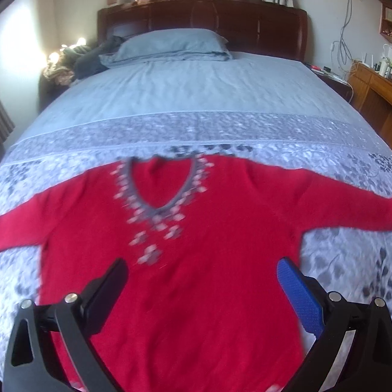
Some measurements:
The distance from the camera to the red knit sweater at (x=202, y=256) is 255 mm.
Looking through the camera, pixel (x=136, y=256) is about 254 mm away.
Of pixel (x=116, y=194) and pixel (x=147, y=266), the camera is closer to pixel (x=147, y=266).
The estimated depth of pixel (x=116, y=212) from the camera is 308 mm.
